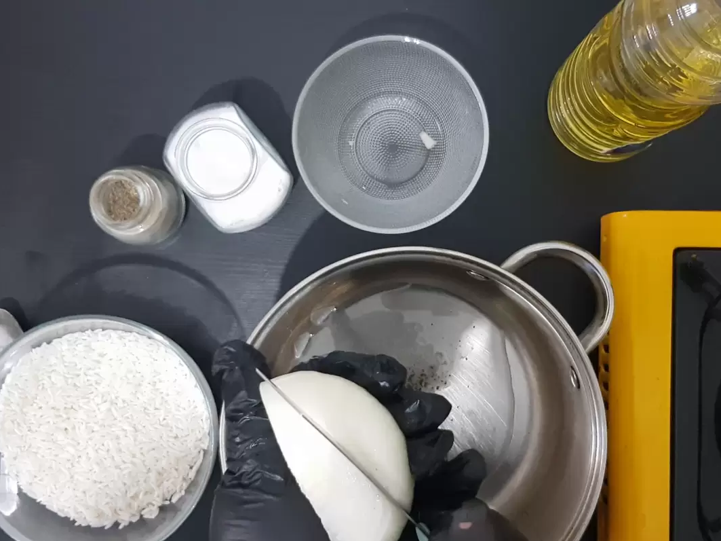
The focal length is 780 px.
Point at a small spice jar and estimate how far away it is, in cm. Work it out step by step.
Location: (138, 204)
Opposite edges: (89, 193), (185, 215)
Size in pixels = √((185 − 89)² + (215 − 193)²) = 98 px
Physical size ≈ 6.5 cm
Depth = focal length × physical size / size in pixels = 780 × 6.5 / 98 = 51.7 cm
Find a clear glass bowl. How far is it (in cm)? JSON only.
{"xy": [40, 516], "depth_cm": 53.1}
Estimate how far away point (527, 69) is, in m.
0.55
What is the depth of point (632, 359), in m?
0.49
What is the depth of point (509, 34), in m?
0.55
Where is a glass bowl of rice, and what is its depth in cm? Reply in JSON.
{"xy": [89, 438], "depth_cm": 51.8}
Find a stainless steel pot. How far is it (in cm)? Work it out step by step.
Location: (475, 366)
Opposite edges: (332, 265), (605, 457)
Size in pixels = √((605 − 332)² + (457 − 265)²) = 334 px
Physical size ≈ 22.6 cm
Depth = focal length × physical size / size in pixels = 780 × 22.6 / 334 = 52.8 cm
